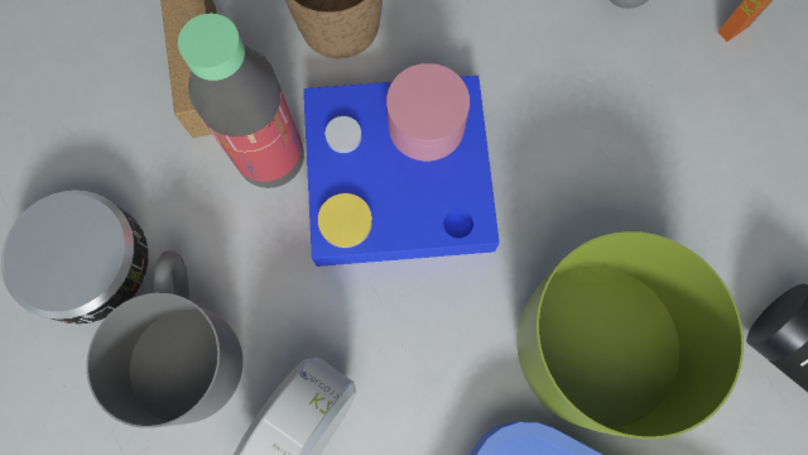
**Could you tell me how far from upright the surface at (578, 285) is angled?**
90°

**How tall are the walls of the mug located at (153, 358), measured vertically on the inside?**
5.8 centimetres

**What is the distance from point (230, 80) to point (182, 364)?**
19.9 centimetres

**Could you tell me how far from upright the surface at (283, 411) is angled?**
76°

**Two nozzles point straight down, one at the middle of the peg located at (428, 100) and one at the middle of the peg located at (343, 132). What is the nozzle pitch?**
5.7 centimetres

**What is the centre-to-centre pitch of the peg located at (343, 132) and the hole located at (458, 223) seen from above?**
9.9 centimetres

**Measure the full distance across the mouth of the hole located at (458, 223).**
2.0 centimetres

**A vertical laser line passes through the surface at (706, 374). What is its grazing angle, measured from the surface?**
1°

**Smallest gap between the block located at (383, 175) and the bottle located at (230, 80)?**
0.5 centimetres

